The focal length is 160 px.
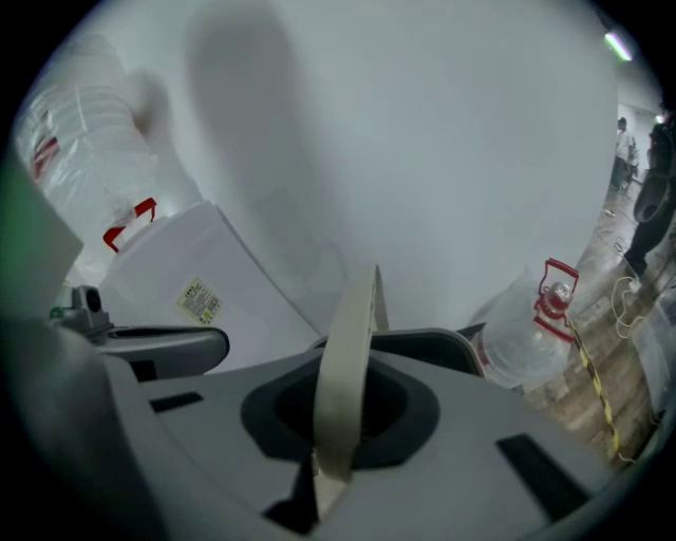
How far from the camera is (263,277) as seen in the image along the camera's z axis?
0.37 metres

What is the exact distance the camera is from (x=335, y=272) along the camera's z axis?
378 mm

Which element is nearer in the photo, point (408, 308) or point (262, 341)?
point (262, 341)

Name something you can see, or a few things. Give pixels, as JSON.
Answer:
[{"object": "beige band", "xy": [345, 359]}]

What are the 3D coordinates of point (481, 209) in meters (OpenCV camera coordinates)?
(0.282, -0.118, 0.251)

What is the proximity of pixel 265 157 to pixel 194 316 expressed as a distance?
27.6 centimetres

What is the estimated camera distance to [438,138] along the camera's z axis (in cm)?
18.3

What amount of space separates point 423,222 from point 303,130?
260 mm

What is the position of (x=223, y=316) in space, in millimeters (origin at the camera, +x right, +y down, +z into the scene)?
(-213, 88, 244)

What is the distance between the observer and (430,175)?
0.23 metres

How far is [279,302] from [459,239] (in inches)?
18.47

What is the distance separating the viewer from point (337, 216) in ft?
0.93

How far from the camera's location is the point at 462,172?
0.21 metres

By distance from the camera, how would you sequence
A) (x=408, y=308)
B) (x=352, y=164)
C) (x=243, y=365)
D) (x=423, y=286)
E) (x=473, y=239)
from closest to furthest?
(x=352, y=164), (x=243, y=365), (x=473, y=239), (x=423, y=286), (x=408, y=308)

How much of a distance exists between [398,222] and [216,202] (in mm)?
363

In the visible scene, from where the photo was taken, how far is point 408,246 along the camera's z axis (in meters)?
0.32

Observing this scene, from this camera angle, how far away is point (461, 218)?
0.882 ft

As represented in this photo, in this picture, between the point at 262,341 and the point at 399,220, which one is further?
the point at 262,341
